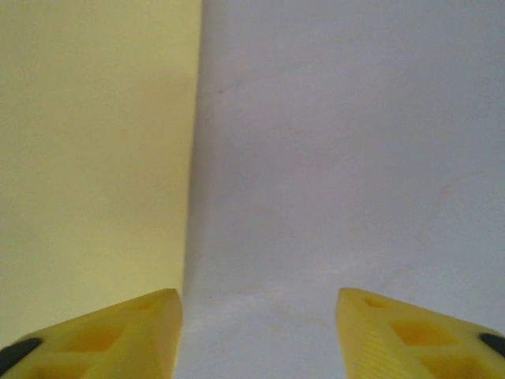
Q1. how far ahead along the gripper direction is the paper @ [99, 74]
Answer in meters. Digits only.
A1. 0.066

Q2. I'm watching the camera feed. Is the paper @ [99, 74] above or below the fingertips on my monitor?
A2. above

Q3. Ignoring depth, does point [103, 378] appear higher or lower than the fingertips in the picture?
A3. lower

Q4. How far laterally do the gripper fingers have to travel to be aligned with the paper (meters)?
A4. left 0.066

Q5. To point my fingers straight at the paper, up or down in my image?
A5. up

